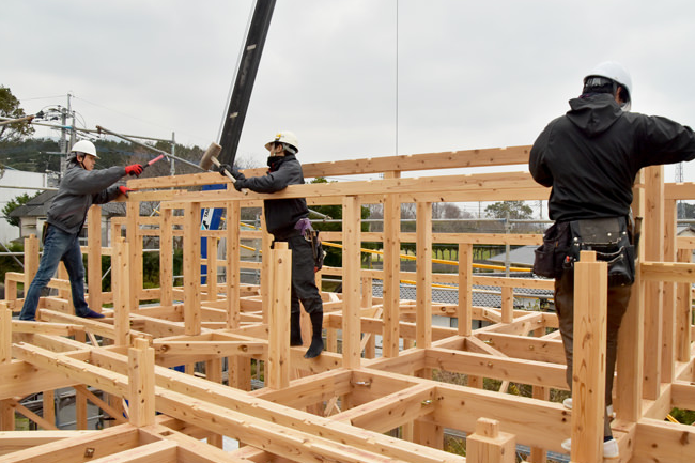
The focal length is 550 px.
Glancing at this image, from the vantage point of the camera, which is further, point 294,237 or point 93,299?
point 93,299

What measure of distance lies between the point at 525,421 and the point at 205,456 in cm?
174

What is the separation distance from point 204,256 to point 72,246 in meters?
4.85

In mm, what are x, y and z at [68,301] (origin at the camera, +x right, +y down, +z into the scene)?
(-3326, 830, 6562)

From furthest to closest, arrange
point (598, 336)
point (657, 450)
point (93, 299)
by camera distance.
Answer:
1. point (93, 299)
2. point (657, 450)
3. point (598, 336)

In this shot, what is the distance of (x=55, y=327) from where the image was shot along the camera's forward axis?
5.34 m

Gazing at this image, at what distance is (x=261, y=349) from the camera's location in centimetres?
470

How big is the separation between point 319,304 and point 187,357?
59.0 inches

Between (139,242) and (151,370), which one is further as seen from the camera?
(139,242)

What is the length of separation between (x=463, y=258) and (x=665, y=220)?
1.98 metres

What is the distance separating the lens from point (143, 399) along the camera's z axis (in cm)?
277

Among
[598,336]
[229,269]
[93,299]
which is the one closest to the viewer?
[598,336]

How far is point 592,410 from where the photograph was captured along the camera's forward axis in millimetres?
2174

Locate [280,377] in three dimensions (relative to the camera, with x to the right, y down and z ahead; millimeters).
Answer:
(-414, 908, 3394)

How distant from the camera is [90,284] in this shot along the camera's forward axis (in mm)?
6426

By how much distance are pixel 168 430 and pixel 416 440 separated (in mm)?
2373

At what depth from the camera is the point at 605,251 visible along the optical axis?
2370 millimetres

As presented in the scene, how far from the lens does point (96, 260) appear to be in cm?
628

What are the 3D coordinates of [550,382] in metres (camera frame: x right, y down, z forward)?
(1.46, 1.08, 3.92)

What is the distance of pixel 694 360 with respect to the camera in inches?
169

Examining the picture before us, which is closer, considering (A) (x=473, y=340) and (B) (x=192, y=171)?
(A) (x=473, y=340)

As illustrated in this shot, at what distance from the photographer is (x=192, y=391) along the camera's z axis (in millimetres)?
3226

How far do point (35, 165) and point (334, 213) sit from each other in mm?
12309
